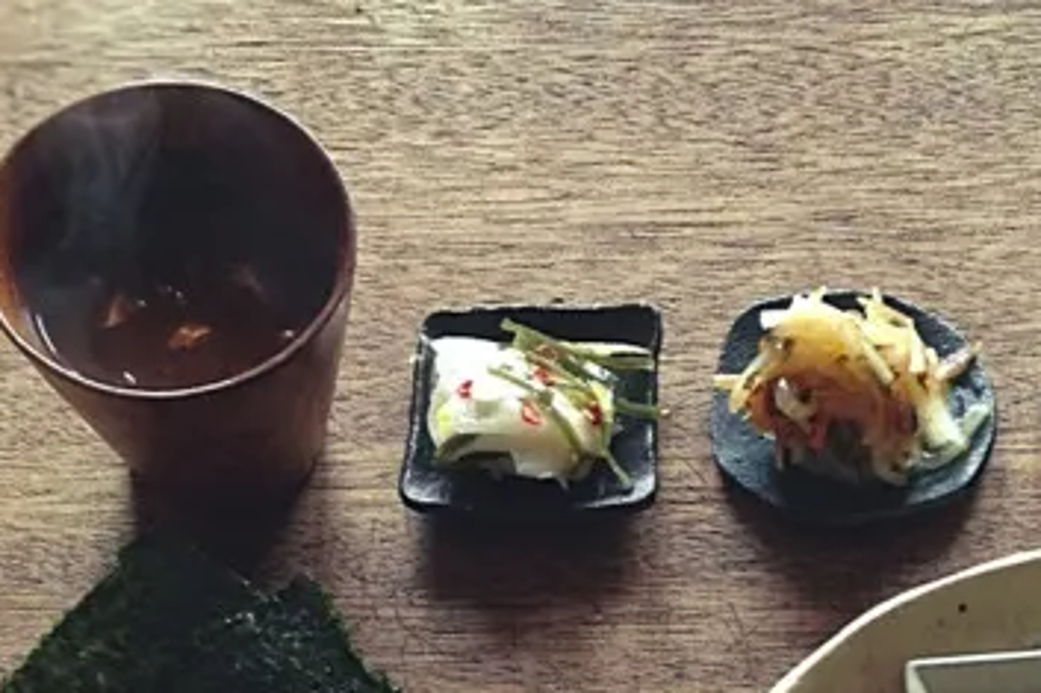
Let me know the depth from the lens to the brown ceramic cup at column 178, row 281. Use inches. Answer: 32.1
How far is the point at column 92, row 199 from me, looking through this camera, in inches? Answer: 31.7
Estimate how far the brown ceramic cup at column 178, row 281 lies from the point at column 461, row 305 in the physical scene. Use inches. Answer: 3.4
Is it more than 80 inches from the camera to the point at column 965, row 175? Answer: nope
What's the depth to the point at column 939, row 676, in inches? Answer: 31.6
